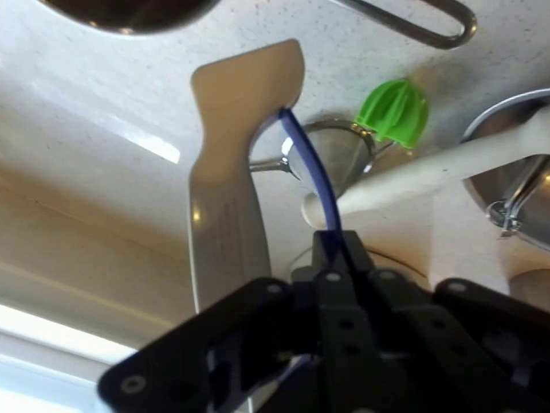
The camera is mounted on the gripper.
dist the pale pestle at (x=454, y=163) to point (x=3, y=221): 58.0cm
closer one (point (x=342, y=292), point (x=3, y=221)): point (x=342, y=292)
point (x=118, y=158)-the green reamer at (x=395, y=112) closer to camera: the green reamer at (x=395, y=112)
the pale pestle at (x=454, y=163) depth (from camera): 38.0cm
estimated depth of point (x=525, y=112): 35.8cm
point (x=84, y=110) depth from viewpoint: 46.5cm
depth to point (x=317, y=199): 49.9cm
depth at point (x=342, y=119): 43.3cm
